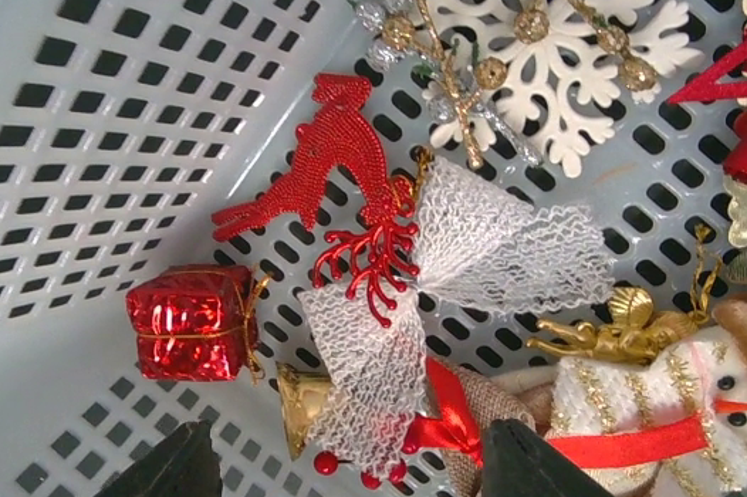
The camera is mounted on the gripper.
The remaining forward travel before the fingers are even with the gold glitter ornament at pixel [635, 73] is 3.0 inches.
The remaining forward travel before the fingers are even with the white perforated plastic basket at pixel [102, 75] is 2.1 inches.
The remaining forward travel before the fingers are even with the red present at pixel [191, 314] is 3.1 inches.
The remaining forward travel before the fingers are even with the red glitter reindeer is 4.1 inches.
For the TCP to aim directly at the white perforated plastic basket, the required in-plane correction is 2.1 inches left and 2.1 inches up.
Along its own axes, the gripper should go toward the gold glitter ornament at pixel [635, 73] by 2.8 inches right and 2.1 inches up.
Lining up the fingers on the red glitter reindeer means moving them 0.1 inches left and 1.1 inches up.
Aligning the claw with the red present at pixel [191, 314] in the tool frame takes 2.0 inches left and 0.9 inches down.
